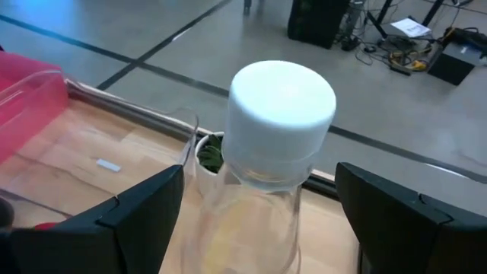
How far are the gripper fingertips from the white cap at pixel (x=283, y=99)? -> 52 mm
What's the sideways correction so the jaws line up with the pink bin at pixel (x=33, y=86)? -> left by 317 mm
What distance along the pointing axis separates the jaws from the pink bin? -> 264 mm
